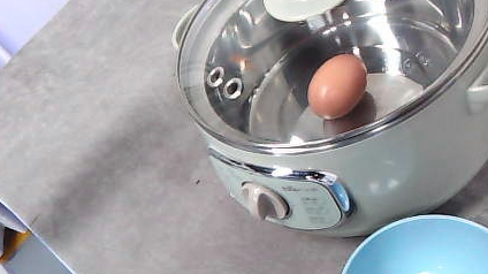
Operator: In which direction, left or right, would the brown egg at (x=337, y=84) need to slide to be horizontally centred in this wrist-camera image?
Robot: left
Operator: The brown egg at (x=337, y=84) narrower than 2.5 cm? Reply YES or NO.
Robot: NO
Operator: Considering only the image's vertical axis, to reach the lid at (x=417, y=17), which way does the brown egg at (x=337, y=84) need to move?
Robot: up
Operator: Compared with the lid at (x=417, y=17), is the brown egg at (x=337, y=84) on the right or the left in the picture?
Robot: left
